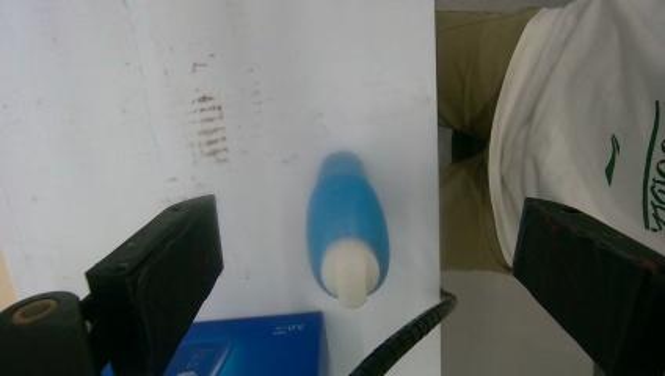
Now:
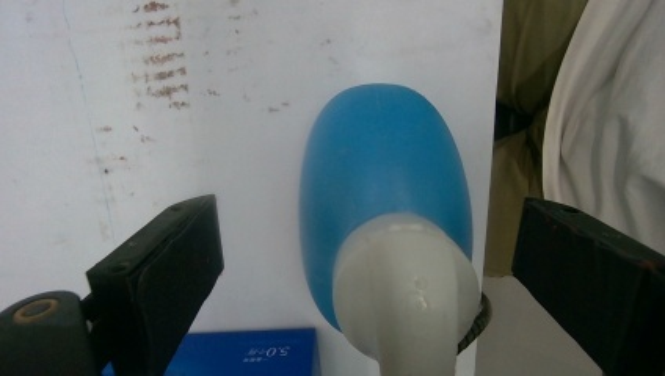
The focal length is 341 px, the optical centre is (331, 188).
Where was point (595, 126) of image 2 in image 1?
[521, 154]
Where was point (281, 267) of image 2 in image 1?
[296, 268]
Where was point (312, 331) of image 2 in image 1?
[320, 313]
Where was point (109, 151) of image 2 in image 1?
[175, 194]
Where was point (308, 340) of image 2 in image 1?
[317, 319]
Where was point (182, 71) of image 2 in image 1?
[223, 138]
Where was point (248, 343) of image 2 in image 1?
[275, 323]
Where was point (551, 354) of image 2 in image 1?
[544, 341]
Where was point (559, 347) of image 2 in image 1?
[551, 334]
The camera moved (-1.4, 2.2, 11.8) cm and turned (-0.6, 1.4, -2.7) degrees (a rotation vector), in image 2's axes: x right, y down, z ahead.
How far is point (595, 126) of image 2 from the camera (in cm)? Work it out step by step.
Match in image 1: (521, 154)
Lens distortion: small
Without the rotation = (521, 154) rotated by (0.6, -1.4, 2.7) degrees = (512, 160)
Parallax in x = 512 − 595 = -83 px
Pixels from centre = 512 − 331 = 181 px
Depth = (focal length × move right − pixels from centre × move ahead) ÷ parallax = (341 × (-1.4) − 181 × 11.8) ÷ (-83) = (-477.4 − 2135.8) ÷ (-83) = -2613.2 ÷ (-83) = 31.5 cm
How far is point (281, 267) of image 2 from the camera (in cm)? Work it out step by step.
Match in image 1: (296, 268)
Lens distortion: small
Without the rotation = (296, 268) rotated by (0.6, -1.4, 2.7) degrees = (284, 263)
Parallax in y = 263 − 267 = -4 px, too small to triangulate
Depth ≈ 28.1 cm
